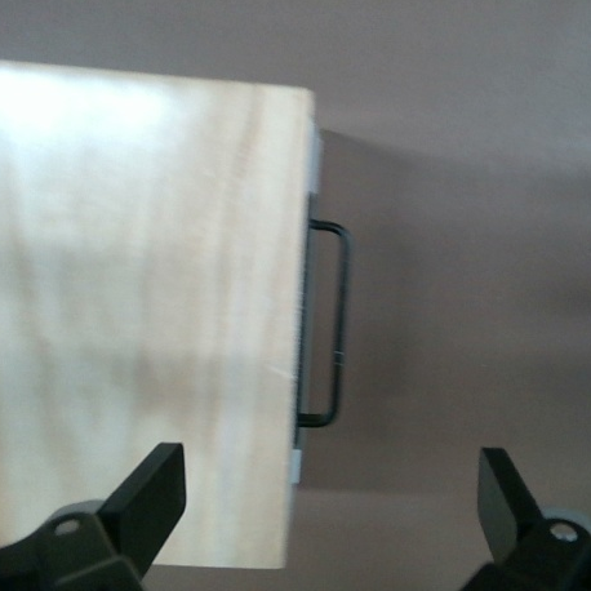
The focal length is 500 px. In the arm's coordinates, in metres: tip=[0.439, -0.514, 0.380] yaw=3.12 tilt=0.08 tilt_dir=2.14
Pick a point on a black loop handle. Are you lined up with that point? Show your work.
Black loop handle: at (343, 236)
Going straight down, the gripper lands at: (338, 289)
Offset right in the picture ≈ 0.008 m
Offset up in the picture ≈ 0.057 m
Picture right, in the arm's axes = (cos(yaw), sin(yaw)) = (cos(3.12), sin(3.12)) = (-1.000, 0.022)
Picture up, in the arm's axes = (-sin(yaw), cos(yaw)) = (-0.022, -1.000)
Move = offset right * picture right + offset up * picture up = 0.008 * (-1.000, 0.022) + 0.057 * (-0.022, -1.000) = (-0.009, -0.057) m
New position = tip + move = (0.439, -0.514) + (-0.009, -0.057) = (0.430, -0.571) m
Length of the move = sqrt((-0.009)^2 + (-0.057)^2) = 0.058 m
Lined up (within 0.02 m)? 0.058 >= 0.02, so no
